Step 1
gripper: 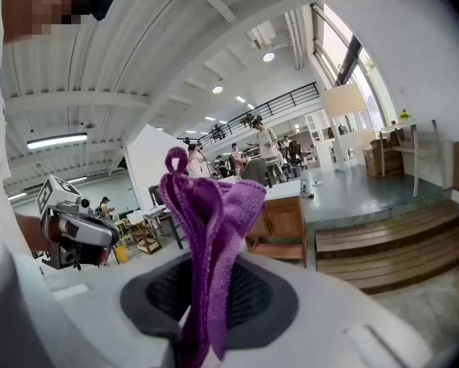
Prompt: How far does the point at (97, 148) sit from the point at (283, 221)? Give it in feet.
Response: 14.4 feet

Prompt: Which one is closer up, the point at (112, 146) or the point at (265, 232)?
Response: the point at (265, 232)

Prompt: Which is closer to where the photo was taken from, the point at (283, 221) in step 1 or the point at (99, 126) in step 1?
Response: the point at (283, 221) in step 1

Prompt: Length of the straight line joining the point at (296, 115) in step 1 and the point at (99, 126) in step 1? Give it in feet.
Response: 26.3 feet

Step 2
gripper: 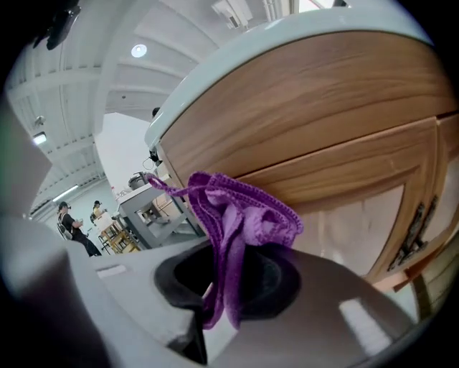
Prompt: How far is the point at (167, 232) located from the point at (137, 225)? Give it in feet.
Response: 0.7 feet

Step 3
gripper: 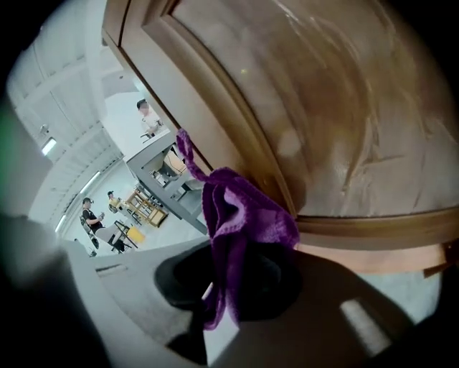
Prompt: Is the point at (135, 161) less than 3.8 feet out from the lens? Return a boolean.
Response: true

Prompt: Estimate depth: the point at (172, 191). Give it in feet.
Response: 2.2 feet

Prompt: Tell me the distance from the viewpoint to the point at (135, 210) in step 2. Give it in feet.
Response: 1.7 feet

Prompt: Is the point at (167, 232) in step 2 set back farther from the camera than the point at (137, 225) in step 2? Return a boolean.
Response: true

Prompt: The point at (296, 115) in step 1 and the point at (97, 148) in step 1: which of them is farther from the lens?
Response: the point at (296, 115) in step 1

